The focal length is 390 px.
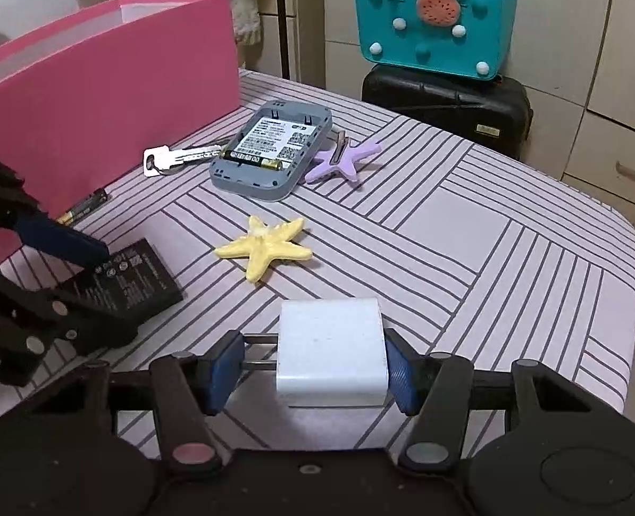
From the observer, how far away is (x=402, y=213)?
23.9 cm

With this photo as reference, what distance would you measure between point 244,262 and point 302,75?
45.45 inches

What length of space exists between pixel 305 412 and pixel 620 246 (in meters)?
0.238

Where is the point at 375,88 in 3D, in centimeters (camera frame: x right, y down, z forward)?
(12.1, -34.7, 76.0)

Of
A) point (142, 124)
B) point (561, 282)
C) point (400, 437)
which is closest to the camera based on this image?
point (400, 437)

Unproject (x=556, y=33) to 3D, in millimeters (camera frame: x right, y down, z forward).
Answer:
(531, -489, 653)

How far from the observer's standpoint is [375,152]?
0.259 meters

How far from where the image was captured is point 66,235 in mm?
174

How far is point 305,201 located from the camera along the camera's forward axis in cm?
24.7

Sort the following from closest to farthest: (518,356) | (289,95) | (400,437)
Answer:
(400,437) → (518,356) → (289,95)

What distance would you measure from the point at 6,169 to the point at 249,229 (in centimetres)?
14.6

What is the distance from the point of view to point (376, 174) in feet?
0.875

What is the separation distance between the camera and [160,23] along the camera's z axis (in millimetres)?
231

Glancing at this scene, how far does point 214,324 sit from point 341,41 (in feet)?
3.224

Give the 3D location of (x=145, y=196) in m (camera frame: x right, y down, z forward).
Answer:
(-0.119, -0.043, 0.254)

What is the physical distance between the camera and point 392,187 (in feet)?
0.845

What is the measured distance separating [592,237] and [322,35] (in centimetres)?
109.2

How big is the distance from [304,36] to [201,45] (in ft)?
3.223

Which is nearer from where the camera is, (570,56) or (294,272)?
(294,272)

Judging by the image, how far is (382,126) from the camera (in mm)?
314

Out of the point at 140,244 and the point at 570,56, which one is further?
the point at 570,56

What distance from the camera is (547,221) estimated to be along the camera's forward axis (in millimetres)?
236

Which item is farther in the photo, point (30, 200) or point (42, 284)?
point (42, 284)
